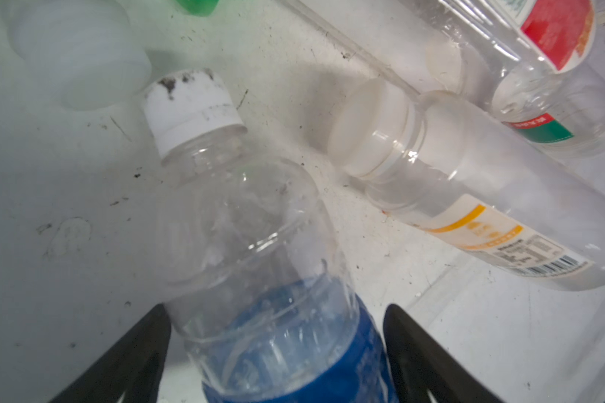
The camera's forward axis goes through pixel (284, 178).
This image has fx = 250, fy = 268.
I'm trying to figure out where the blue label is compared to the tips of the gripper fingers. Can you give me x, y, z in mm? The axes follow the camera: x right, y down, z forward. (23, 3, -24)
